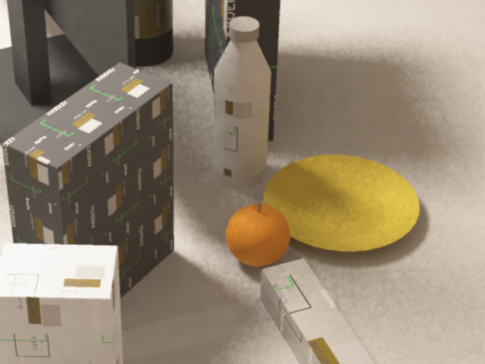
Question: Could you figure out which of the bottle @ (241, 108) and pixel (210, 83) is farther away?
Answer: Pixel (210, 83).

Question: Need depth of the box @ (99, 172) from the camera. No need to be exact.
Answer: Around 106 cm.

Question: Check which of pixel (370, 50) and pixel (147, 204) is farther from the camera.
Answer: Pixel (370, 50).

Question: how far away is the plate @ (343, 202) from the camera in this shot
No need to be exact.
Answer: Around 129 cm.

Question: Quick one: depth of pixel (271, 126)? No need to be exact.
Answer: Around 137 cm.

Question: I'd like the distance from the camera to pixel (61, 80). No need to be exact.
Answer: Around 145 cm.

